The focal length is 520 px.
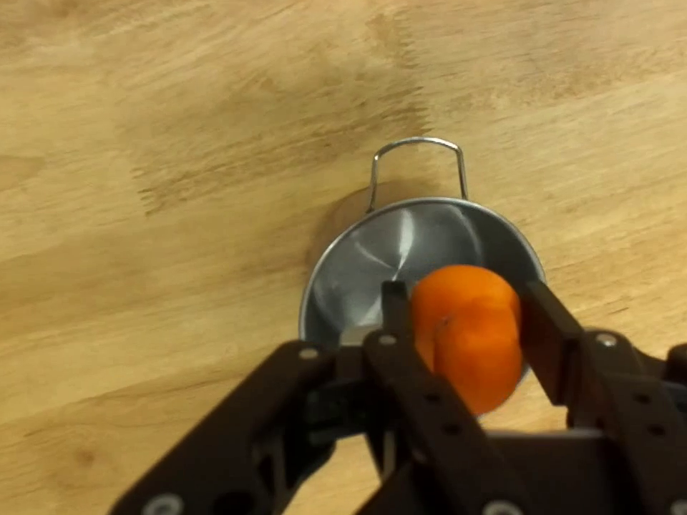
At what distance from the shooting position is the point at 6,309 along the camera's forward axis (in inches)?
9.93

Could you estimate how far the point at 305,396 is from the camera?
10.8 cm

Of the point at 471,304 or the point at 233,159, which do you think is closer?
the point at 471,304

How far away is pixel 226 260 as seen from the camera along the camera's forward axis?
25.3 cm

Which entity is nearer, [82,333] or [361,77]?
[361,77]

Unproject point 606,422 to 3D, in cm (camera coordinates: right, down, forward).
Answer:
(4.7, 3.0, 9.2)

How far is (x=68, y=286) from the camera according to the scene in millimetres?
251

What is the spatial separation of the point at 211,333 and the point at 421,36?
6.74 inches

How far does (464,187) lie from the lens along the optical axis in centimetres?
25.3

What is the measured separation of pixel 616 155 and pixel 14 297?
0.968ft

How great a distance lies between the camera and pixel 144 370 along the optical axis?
0.872 ft

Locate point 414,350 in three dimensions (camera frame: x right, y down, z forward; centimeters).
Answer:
(1.7, 2.1, 12.1)

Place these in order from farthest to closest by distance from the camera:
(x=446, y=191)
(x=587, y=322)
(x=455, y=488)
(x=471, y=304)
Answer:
(x=587, y=322)
(x=446, y=191)
(x=471, y=304)
(x=455, y=488)

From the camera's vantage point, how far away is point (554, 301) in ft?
0.483

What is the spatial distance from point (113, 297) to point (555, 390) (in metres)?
0.203

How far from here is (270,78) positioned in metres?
0.233

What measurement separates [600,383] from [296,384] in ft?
0.196

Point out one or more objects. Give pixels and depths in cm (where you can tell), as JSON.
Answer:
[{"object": "silver pot", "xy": [355, 279]}, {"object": "orange rubber duck", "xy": [474, 342], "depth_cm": 14.6}]
